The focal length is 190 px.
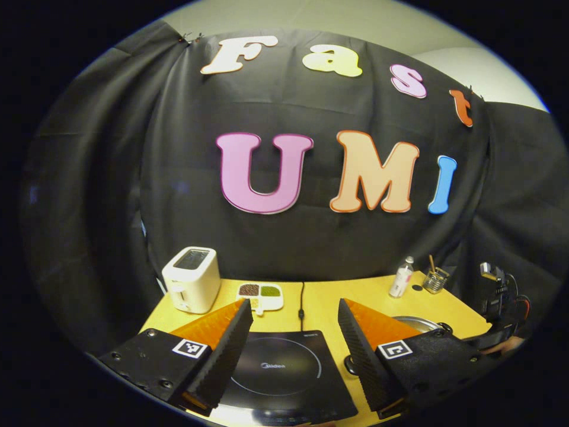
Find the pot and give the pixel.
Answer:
(418, 323)

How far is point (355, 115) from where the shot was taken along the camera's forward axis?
513 mm

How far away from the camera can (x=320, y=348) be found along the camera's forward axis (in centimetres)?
32.5

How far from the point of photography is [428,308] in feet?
1.488

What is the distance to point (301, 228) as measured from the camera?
24.62 inches

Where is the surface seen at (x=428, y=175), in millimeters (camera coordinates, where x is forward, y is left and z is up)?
(562, -550, 172)

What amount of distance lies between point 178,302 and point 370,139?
79.5cm

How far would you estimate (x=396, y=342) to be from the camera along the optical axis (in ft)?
0.199

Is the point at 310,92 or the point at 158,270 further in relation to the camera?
the point at 158,270

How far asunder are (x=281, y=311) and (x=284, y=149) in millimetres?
564

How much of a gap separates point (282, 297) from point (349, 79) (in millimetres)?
893

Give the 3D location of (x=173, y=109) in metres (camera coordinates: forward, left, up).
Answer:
(0.521, 0.426, 0.444)

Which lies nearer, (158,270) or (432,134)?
(432,134)

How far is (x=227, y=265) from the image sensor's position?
0.676m

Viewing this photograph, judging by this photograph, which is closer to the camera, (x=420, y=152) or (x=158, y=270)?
(x=420, y=152)

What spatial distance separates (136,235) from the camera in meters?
0.580

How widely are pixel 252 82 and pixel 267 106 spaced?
0.139m

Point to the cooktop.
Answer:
(278,373)

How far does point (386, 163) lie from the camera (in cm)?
53.9
